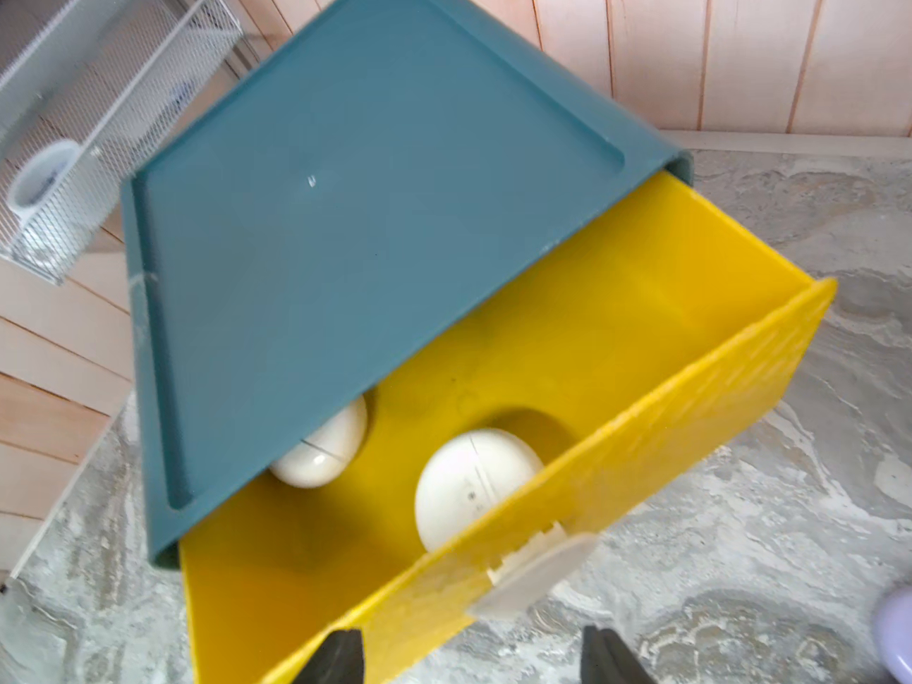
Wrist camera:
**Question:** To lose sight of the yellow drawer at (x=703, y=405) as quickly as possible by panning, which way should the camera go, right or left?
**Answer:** left

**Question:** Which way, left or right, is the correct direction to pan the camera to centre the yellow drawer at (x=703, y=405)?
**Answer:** right

